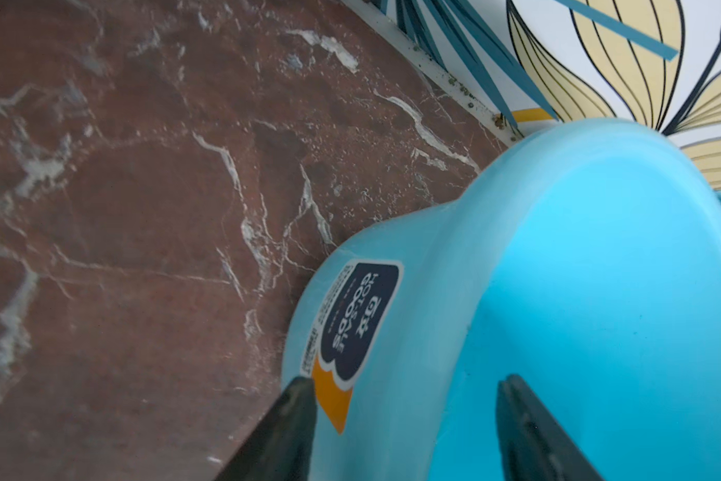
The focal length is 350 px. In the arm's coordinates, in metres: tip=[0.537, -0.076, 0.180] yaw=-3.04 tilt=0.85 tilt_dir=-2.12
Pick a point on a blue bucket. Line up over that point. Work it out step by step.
Blue bucket: at (574, 278)
Going straight down, the gripper lands at: (343, 355)
Gap right in the image ≈ 0.148 m
Gap up in the image ≈ 0.020 m
Image right, in the arm's axes = (cos(yaw), sin(yaw)) = (cos(-3.04), sin(-3.04)) = (-0.995, -0.101)
Image up, in the arm's axes = (-sin(yaw), cos(yaw)) = (0.101, -0.995)
Move = gap right × image right + gap up × image up = 0.148 × (-0.995, -0.101) + 0.020 × (0.101, -0.995) = (-0.145, -0.035) m
Target = tip + move = (0.537, -0.076) + (-0.145, -0.035) = (0.392, -0.111) m
Distance to move = √((-0.145)² + (-0.035)²) = 0.149 m
Lined up before the move (within 0.02 m)? 0.149 ≥ 0.02, so no
